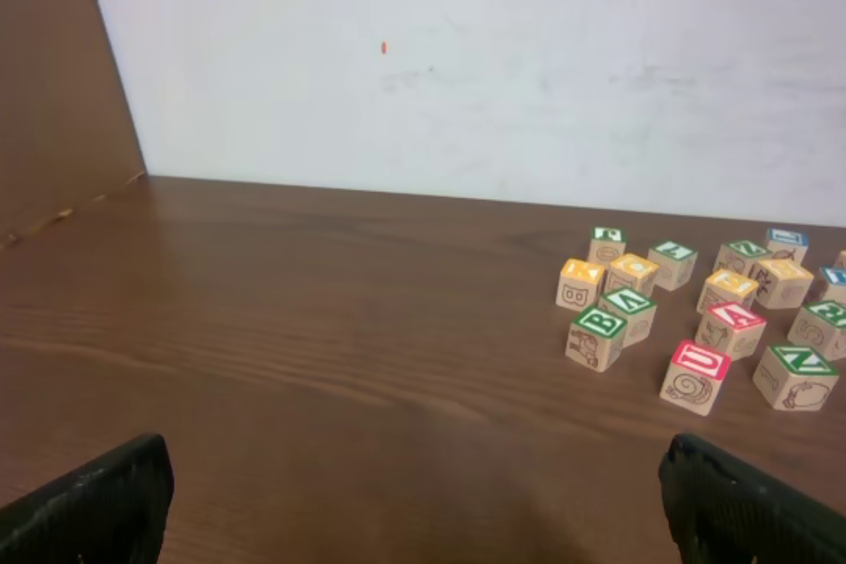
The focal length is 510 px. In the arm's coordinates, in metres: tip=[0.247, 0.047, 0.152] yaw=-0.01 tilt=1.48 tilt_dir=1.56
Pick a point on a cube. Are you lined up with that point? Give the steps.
Cube: pixel (827, 327)
Spot straight below the gripper: below the picture
Gap right in the picture ≈ 0.291 m
Gap up in the picture ≈ 0.220 m
Picture right, in the arm's axes = (cos(yaw), sin(yaw)) = (cos(-0.01), sin(-0.01)) = (1.000, -0.010)
Picture up, in the arm's axes = (-sin(yaw), cos(yaw)) = (0.010, 1.000)
Move = gap right × picture right + gap up × picture up = 0.291 × (1.000, -0.010) + 0.220 × (0.010, 1.000) = (0.293, 0.217) m
New position = tip + move = (0.247, 0.047) + (0.293, 0.217) = (0.540, 0.264) m
Distance to move = √(0.293² + 0.217²) = 0.365 m
Lined up (within 0.02 m)? 0.365 ≥ 0.02, so no
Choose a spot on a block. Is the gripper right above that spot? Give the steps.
Block: pixel (699, 366)
Spot straight below the gripper: below the picture
Gap right in the picture ≈ 0.179 m
Gap up in the picture ≈ 0.178 m
Picture right, in the arm's axes = (cos(yaw), sin(yaw)) = (cos(-0.01), sin(-0.01)) = (1.000, -0.010)
Picture up, in the arm's axes = (-sin(yaw), cos(yaw)) = (0.010, 1.000)
Move = gap right × picture right + gap up × picture up = 0.179 × (1.000, -0.010) + 0.178 × (0.010, 1.000) = (0.181, 0.176) m
New position = tip + move = (0.247, 0.047) + (0.181, 0.176) = (0.428, 0.223) m
Distance to move = √(0.181² + 0.176²) = 0.252 m
Lined up (within 0.02 m)? 0.252 ≥ 0.02, so no
